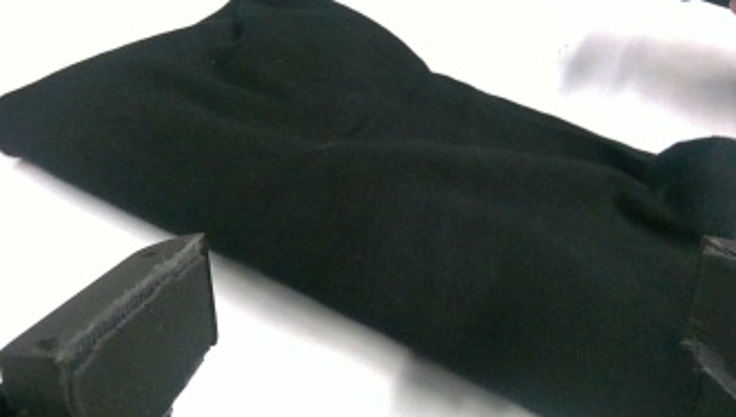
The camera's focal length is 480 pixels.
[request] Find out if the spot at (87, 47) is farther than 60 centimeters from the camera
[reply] No
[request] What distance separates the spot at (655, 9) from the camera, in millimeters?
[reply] 374
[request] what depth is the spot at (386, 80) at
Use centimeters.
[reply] 28
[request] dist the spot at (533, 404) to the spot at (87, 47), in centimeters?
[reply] 30
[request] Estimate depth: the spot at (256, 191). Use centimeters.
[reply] 22
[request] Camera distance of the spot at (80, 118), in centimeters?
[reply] 23
